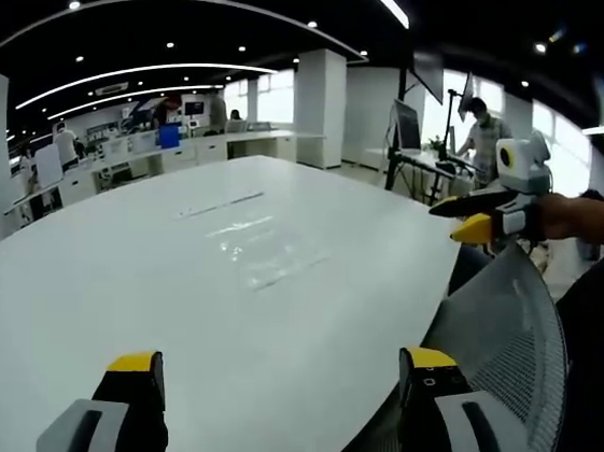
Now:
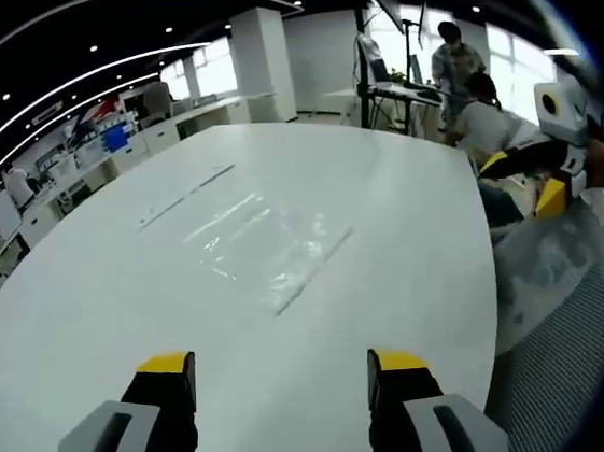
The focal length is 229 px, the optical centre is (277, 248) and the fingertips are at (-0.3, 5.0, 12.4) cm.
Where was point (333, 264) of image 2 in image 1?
[307, 275]
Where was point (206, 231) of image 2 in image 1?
[226, 234]
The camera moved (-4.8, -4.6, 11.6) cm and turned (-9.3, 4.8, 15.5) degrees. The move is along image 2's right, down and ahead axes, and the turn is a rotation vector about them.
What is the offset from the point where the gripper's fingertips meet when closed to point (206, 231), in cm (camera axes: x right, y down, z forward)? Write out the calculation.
Same point in image 1: (226, 234)
Lens distortion: small
Corrected for the turn = (226, 234) rotated by (9.3, -4.8, -15.5) degrees = (197, 213)
Parallax in y = 213 − 231 = -18 px
Pixels from centre = 213 − 248 = -35 px
Depth = (focal length × move down − pixels from centre × move ahead) ÷ parallax = (229 × (-4.6) − (-35) × 11.6) ÷ (-18) = (-1053.4 − (-406)) ÷ (-18) = -647.4 ÷ (-18) = 36.0 cm
Right of the camera ≈ -11.7 cm
Down from the camera ≈ -2.7 cm
From the fingertips = (right, down, depth) − fingertips = (-11.7, -2.7, 36.0) − (-0.3, 5.0, 12.4) = (-11.4, -7.7, 23.6) cm
Between the fingers? no
